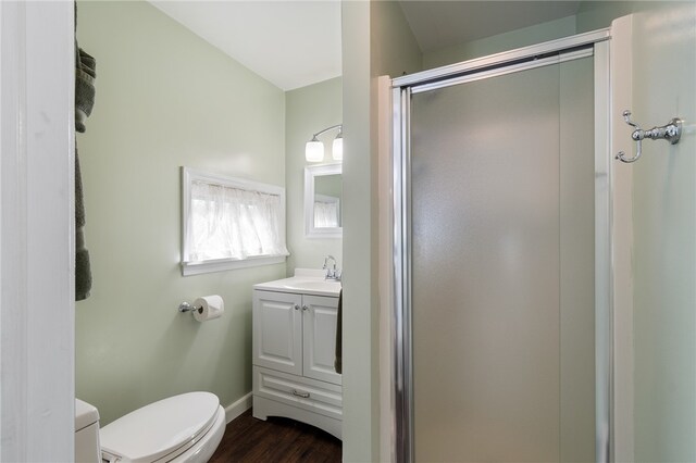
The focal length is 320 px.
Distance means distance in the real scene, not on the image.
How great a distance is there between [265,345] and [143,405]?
2.29ft

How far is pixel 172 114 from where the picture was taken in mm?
1765

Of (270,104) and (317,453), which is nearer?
(317,453)

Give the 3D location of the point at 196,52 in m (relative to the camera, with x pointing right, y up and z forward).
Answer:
(-0.90, 1.07, 1.91)

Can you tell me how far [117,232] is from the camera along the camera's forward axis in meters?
1.52

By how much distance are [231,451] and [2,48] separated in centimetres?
208

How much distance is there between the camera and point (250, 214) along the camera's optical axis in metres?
2.24

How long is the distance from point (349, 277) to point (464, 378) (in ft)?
2.00

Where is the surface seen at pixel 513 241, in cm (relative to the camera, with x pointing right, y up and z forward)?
(62, -4, 119)

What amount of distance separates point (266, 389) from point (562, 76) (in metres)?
2.24

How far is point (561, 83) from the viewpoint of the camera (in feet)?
3.61

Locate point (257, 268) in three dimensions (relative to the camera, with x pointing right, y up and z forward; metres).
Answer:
(-0.66, -0.27, 2.33)

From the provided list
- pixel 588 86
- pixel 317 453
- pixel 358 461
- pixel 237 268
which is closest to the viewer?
pixel 588 86

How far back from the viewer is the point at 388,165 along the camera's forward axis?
1.29 meters

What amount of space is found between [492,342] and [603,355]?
336mm

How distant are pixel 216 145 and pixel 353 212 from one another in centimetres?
124

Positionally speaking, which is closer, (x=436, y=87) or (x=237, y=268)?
(x=436, y=87)

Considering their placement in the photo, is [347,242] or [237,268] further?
[237,268]

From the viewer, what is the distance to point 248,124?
226cm

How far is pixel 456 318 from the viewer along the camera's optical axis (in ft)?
4.19

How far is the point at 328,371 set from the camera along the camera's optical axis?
1859mm

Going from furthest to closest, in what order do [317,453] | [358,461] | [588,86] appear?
[317,453], [358,461], [588,86]

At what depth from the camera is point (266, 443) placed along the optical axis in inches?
73.3
